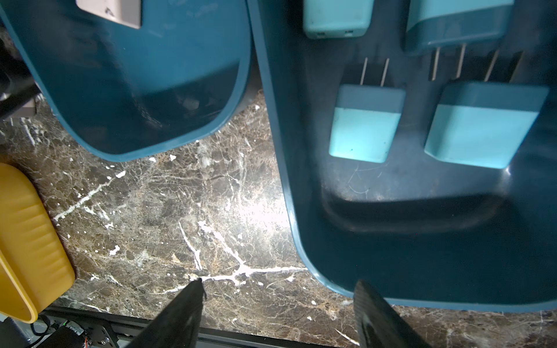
In the wrist camera image, the vertical offset of the light blue cube plug at (486,114) from the gripper's pointing line is 6.8 cm up.
The side-to-side move that centers the gripper on the light blue cube plug at (486,114) is 12.3 cm right.
The fingertips would come level with the light blue cube plug at (486,114) after a forward move of 5.7 cm.
